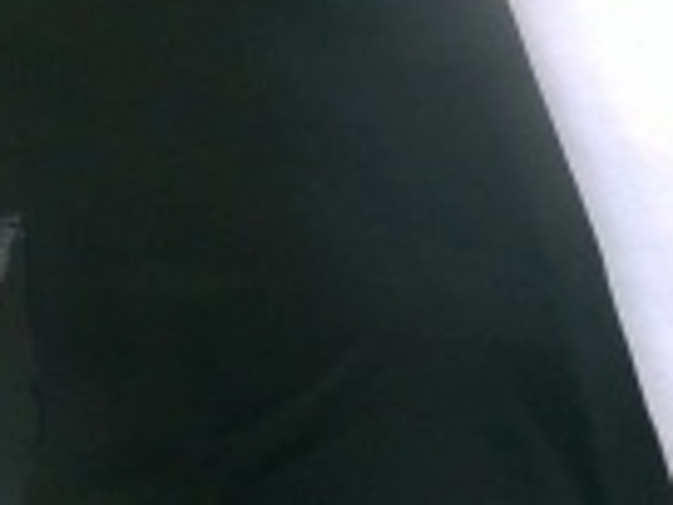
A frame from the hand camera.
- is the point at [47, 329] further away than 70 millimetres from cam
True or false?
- True.
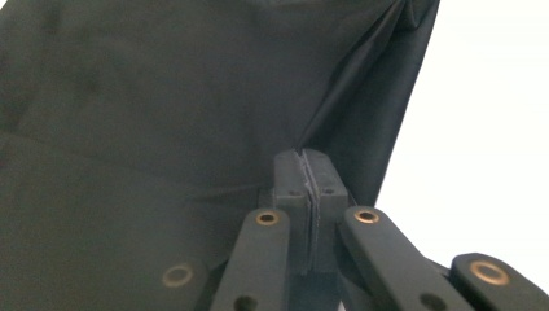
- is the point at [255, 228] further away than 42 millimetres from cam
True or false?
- True.
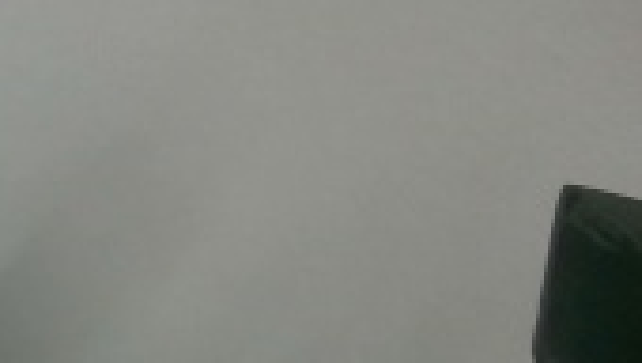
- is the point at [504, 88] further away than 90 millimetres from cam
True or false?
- True.
